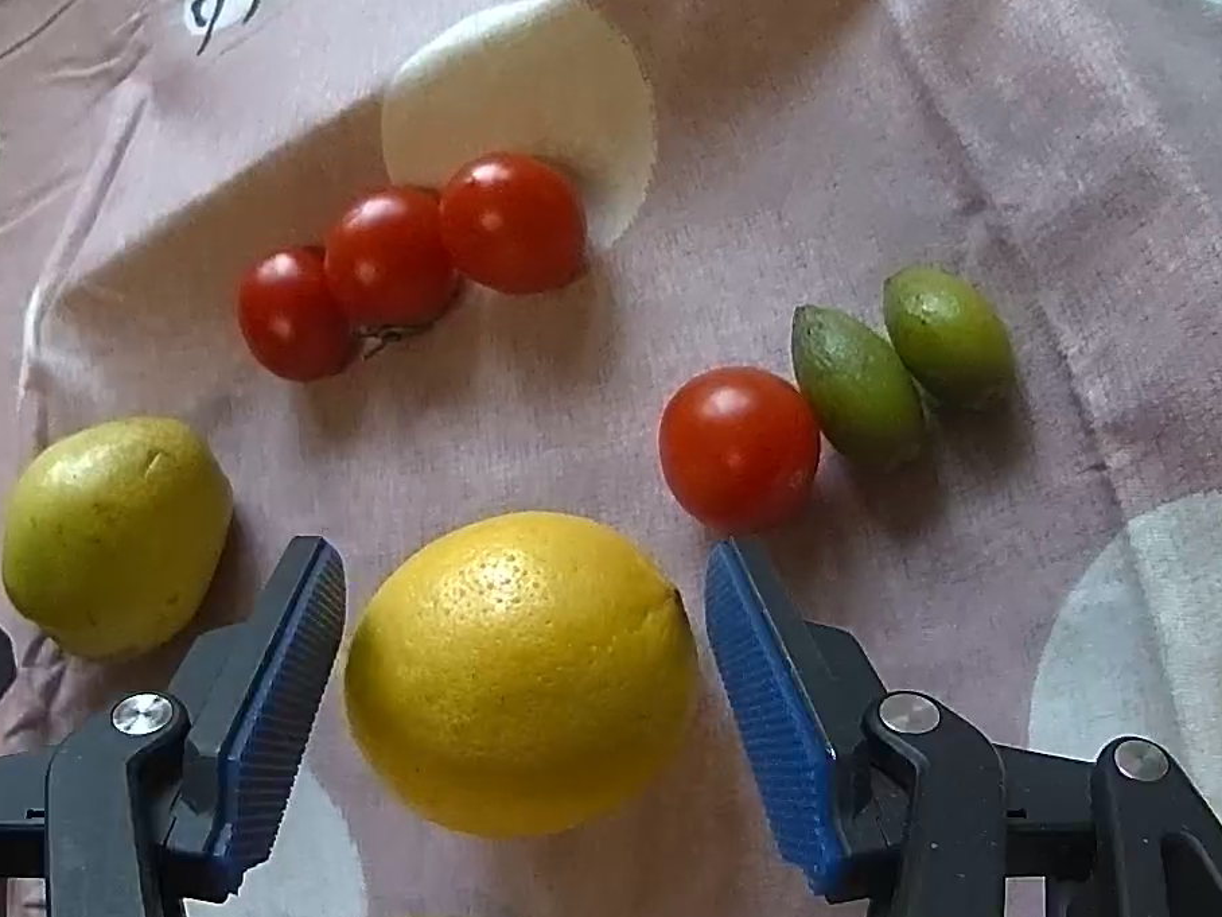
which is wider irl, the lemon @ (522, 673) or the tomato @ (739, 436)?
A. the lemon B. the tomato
A.

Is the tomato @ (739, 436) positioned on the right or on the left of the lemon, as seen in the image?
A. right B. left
A.

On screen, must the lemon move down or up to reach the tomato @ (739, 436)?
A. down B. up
B.

